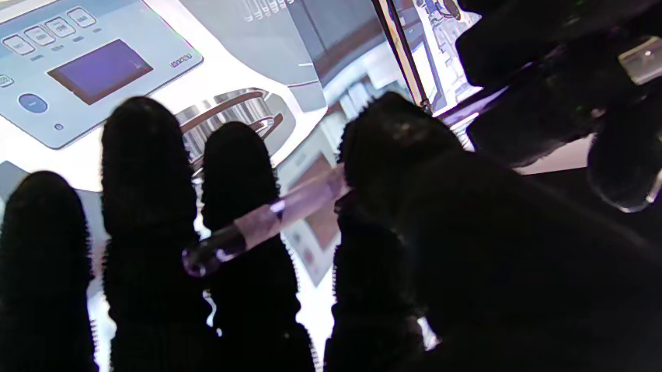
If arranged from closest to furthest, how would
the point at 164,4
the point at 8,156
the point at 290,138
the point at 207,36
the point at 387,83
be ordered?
the point at 8,156, the point at 164,4, the point at 207,36, the point at 290,138, the point at 387,83

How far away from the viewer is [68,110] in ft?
1.68

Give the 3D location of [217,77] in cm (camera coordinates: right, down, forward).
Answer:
(-20.5, -19.7, 74.9)

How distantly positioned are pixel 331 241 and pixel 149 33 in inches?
21.05

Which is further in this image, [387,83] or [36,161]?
[387,83]

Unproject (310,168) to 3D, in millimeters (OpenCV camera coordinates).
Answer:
(-47, -38, 918)

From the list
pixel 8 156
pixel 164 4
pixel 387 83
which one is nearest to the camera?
pixel 8 156

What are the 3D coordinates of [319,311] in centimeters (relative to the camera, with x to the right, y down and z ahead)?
(-2.5, 24.6, 83.7)

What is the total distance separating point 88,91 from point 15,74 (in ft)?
0.29

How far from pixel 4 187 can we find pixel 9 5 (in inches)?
9.34

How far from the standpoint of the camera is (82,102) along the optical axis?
53.1 cm

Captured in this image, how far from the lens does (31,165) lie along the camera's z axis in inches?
18.21

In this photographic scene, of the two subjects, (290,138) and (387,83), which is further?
(387,83)

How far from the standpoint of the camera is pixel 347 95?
3.668 ft

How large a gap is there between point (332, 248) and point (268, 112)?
0.32 meters

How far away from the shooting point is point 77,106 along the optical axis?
524mm

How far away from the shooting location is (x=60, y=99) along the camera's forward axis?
0.51 metres

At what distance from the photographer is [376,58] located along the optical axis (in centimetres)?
123.3

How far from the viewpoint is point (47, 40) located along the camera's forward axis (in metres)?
0.51

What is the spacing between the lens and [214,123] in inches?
28.22

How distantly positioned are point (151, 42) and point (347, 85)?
22.88 inches

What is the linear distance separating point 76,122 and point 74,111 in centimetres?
1.5
